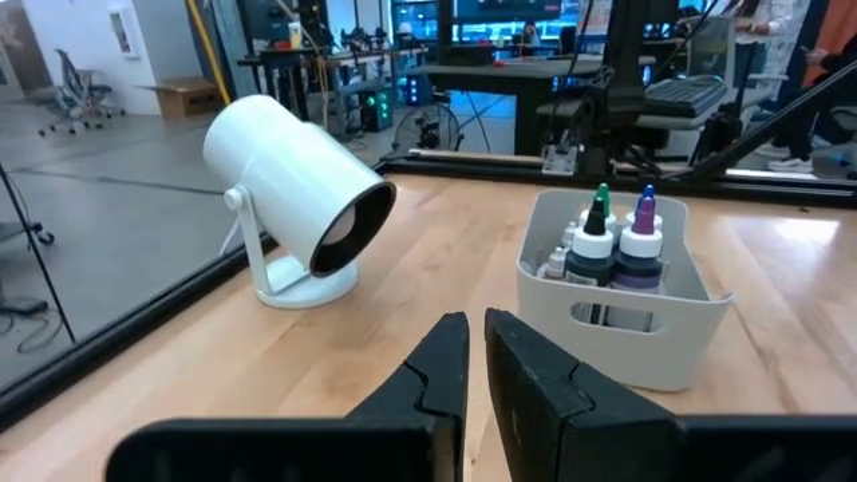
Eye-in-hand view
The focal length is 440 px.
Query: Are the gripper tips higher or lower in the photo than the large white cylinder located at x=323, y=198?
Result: lower
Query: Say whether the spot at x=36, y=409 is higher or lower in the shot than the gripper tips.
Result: lower
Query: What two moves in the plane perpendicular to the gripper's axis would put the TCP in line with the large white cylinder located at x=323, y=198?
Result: left 100mm / down 30mm
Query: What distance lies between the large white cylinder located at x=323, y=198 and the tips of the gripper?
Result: 271mm
